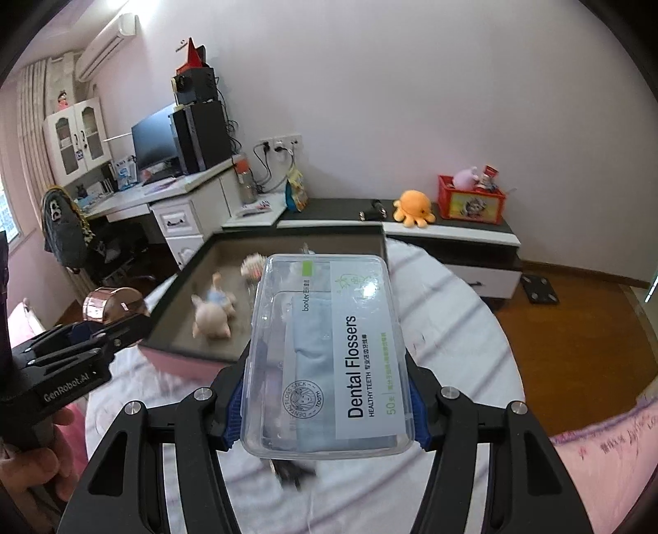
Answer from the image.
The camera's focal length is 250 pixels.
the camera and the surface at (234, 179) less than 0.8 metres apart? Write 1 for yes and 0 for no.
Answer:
0
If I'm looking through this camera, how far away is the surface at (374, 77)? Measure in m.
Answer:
0.92 metres
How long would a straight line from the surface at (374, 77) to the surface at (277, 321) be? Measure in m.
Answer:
1.34 metres
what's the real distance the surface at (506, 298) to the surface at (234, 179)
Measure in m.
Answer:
1.62 metres
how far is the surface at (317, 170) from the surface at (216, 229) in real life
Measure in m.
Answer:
0.63 metres
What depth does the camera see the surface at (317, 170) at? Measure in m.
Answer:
1.32 metres
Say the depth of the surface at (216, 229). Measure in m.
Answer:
1.20 metres
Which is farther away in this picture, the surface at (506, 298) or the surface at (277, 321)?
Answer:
the surface at (506, 298)
